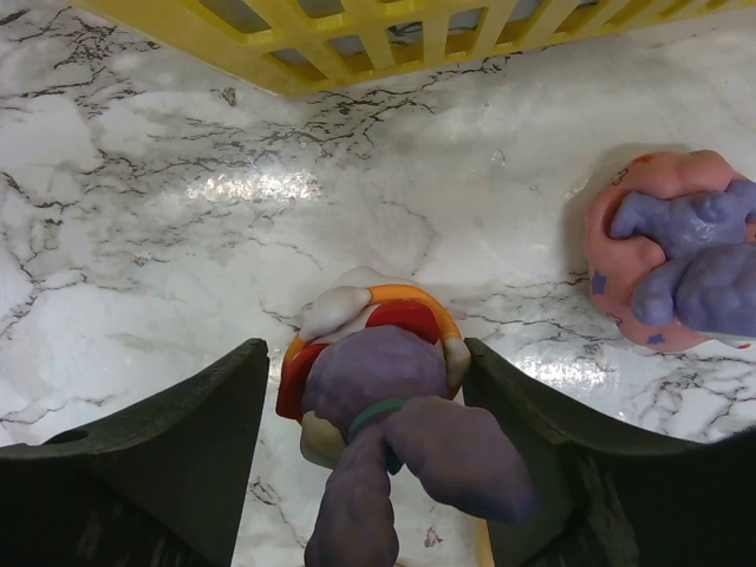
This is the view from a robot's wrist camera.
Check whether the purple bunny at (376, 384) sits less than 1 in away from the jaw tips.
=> no
